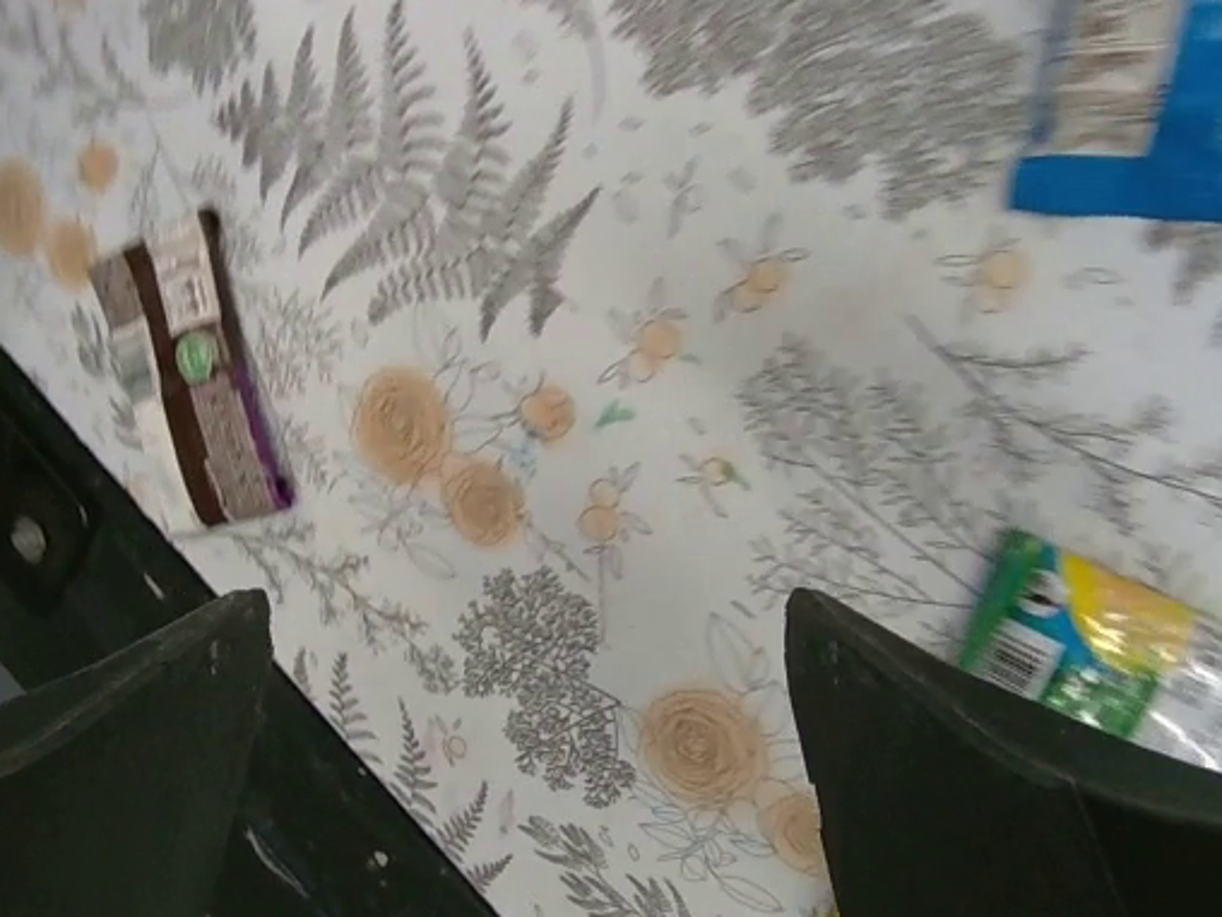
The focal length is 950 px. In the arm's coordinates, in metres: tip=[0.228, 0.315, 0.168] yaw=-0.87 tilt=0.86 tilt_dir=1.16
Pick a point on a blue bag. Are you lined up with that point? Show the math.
Blue bag: pixel (1165, 116)
Where the gripper would land, going straight down: (758, 502)
Error right in the picture ≈ 0.093 m
Error up in the picture ≈ 0.095 m
Picture right, in the arm's axes = (cos(yaw), sin(yaw)) = (cos(-0.87), sin(-0.87)) = (0.645, -0.764)
Picture up, in the arm's axes = (-sin(yaw), cos(yaw)) = (0.764, 0.645)
Move = error right × picture right + error up × picture up = 0.093 × (0.645, -0.764) + 0.095 × (0.764, 0.645) = (0.133, -0.010) m
Target = tip + move = (0.228, 0.315) + (0.133, -0.010) = (0.361, 0.305) m
Distance to move = √(0.133² + (-0.010)²) = 0.133 m
Lined up (within 0.02 m)? 0.133 ≥ 0.02, so no
